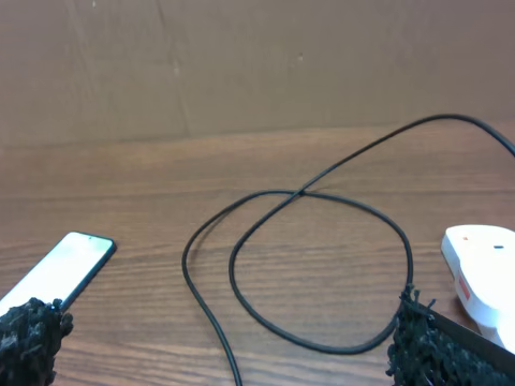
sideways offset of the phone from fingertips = Left by 7.2 inches
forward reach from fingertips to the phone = 9.4 inches
